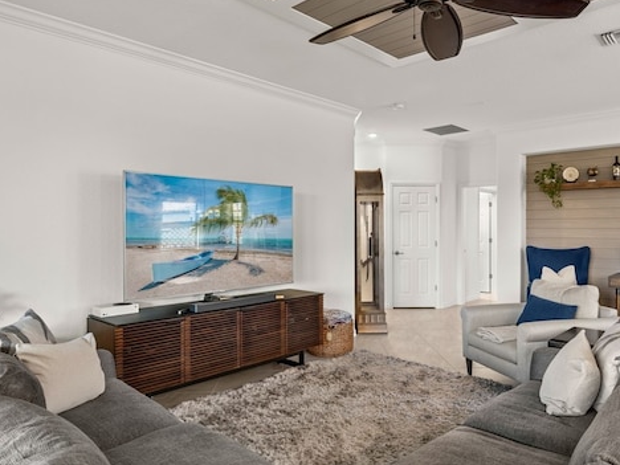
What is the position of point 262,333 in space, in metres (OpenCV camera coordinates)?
(-0.39, 0.84, 3.82)

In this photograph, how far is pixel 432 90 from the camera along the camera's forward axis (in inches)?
180

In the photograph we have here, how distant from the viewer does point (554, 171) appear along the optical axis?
588cm

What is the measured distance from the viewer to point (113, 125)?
11.2 feet

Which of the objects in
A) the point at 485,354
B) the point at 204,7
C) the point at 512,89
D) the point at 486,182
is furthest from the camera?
the point at 486,182

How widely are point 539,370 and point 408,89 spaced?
2.98 meters

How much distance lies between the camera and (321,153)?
16.4 ft

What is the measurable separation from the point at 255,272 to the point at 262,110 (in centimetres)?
156

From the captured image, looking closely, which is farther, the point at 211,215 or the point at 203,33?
the point at 211,215

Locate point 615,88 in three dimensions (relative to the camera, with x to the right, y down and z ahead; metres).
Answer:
(2.98, -1.41, 4.38)

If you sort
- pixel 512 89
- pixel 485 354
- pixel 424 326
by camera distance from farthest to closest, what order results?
pixel 424 326, pixel 512 89, pixel 485 354

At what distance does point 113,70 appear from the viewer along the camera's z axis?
11.2 feet

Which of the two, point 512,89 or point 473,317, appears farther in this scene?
point 512,89

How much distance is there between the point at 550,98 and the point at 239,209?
3.50 metres

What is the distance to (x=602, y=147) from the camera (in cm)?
549

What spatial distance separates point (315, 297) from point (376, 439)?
1.74 m

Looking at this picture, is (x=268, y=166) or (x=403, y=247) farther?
(x=403, y=247)

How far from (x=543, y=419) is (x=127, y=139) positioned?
3234 mm

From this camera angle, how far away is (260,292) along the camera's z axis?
14.2 ft

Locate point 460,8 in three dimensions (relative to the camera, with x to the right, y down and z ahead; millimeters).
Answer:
(954, -1418, 2868)

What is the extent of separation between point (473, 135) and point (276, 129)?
3671 millimetres

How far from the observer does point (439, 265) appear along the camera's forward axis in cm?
726

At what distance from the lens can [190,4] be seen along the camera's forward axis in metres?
2.86
